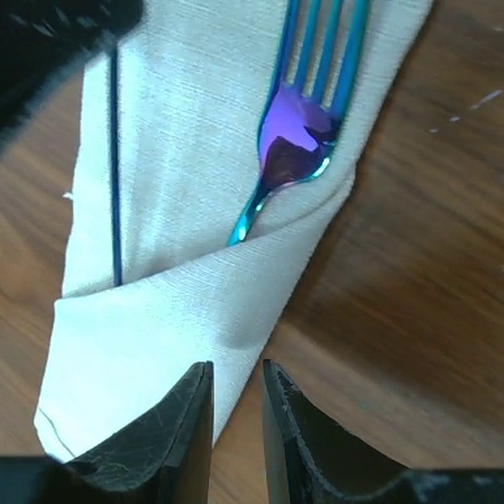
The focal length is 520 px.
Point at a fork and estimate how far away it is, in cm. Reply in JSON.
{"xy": [298, 127], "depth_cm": 13.7}
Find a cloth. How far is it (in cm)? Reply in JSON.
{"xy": [199, 299], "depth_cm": 16.6}
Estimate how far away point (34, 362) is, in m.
0.270
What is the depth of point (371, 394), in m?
0.166
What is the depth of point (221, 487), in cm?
22.6
